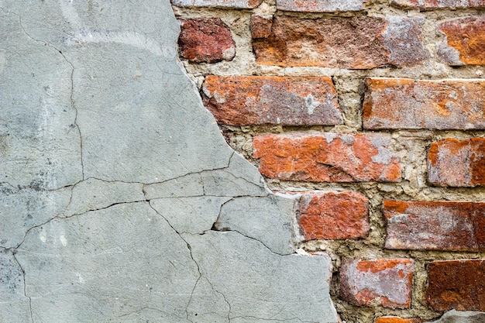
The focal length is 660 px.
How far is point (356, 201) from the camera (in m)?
1.02
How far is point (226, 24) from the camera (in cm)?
101.9
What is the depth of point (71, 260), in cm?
100.5
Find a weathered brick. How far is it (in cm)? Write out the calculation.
Pixel: (339, 42)
Opposite edges: (252, 43), (421, 42)
Size in pixels = sqrt((421 - 252)^2 + (43 - 42)^2) = 169 px
Actual size: about 26.0 cm
Depth = focal length * actual size / size in pixels = 660 * 26.0 / 169 = 101.5 cm
